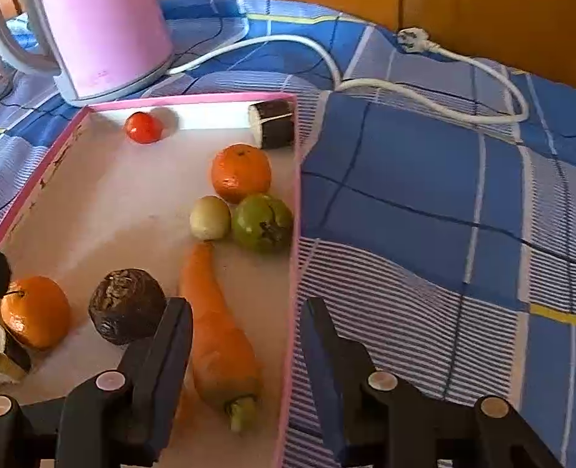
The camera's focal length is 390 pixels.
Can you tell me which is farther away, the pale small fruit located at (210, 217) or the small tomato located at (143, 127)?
small tomato

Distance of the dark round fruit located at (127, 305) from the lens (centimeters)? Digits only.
17.0

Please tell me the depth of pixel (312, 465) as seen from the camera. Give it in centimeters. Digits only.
14.4

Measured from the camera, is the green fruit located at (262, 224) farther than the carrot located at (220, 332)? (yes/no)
yes

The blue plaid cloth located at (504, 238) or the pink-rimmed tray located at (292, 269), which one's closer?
pink-rimmed tray

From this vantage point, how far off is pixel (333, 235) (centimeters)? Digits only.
22.9

